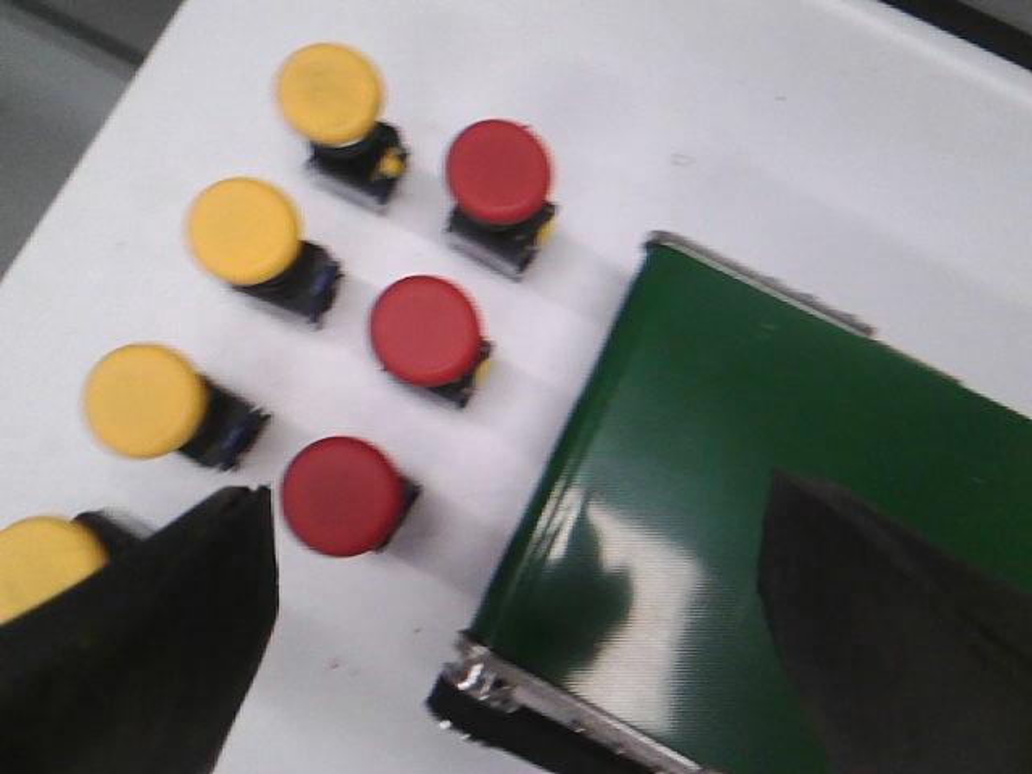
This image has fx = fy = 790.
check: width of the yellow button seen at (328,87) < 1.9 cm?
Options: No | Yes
No
